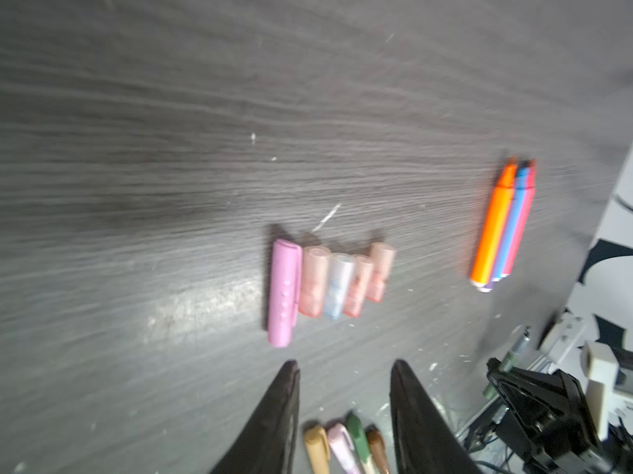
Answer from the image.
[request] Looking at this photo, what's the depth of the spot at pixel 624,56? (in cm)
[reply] 29.2 cm.
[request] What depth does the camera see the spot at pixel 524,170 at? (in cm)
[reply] 23.5 cm.
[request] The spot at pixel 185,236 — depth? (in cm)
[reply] 12.1 cm.
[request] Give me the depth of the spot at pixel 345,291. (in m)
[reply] 0.163 m.
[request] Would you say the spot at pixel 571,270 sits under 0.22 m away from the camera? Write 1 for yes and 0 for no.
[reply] 0
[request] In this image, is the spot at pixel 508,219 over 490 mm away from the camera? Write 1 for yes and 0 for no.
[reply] 0
